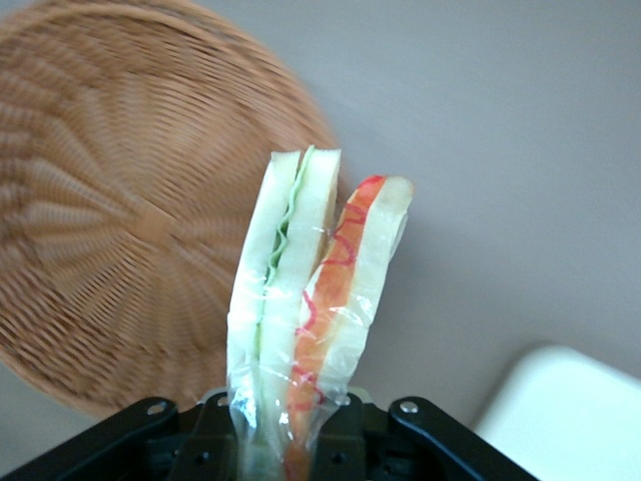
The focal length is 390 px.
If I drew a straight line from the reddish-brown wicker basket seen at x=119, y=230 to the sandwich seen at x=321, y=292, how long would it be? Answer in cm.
24.6 centimetres
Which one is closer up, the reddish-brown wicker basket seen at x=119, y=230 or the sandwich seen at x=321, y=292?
the sandwich
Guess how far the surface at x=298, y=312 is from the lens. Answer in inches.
4.3 inches
